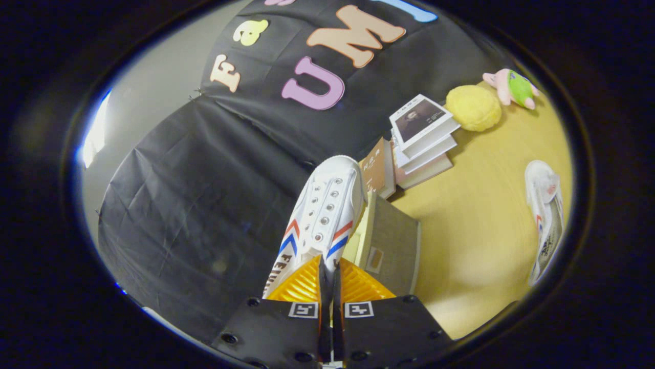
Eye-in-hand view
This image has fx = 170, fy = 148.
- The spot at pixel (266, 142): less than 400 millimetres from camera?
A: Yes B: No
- B
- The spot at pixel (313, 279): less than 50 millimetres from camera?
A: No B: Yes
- A
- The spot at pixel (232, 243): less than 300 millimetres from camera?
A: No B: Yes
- A
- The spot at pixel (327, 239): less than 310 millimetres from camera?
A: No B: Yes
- B
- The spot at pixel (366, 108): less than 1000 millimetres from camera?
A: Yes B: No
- A
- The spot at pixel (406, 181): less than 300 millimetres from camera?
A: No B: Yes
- A
